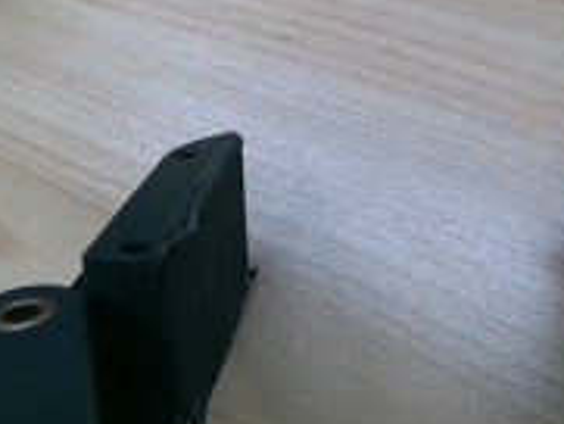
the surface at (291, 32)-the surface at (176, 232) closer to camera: the surface at (176, 232)
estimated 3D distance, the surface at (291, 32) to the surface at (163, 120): 2.9 cm
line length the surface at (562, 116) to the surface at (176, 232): 7.6 cm
